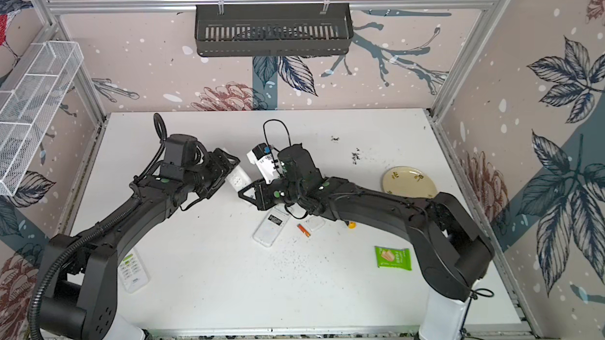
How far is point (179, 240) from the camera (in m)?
0.929
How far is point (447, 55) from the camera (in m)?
1.093
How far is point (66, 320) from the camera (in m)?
0.441
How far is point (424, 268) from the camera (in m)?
0.517
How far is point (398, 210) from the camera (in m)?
0.552
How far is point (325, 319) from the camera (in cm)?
80.7
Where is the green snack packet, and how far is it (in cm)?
(397, 258), 88.4 cm
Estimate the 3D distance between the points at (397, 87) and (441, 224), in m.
0.748
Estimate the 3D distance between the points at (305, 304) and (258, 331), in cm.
12.7
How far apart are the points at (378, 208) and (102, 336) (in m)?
0.450
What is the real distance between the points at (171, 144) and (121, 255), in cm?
24.7
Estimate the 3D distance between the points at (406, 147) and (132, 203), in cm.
89.2
